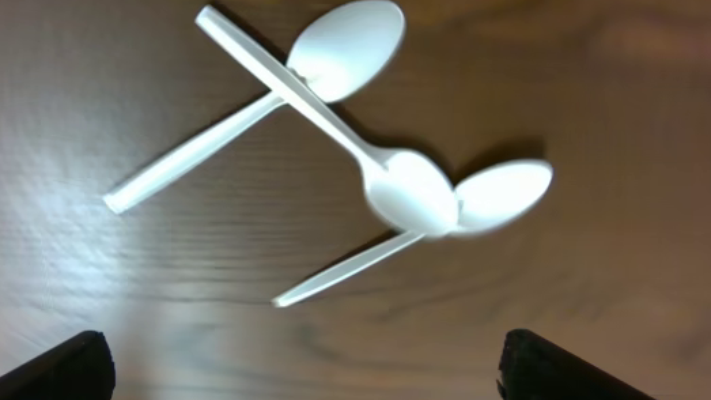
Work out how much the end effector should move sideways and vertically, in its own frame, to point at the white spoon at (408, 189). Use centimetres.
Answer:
right by 6, down by 2
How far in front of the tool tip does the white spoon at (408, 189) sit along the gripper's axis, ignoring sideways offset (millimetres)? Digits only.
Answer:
152
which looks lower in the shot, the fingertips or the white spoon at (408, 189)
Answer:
the fingertips
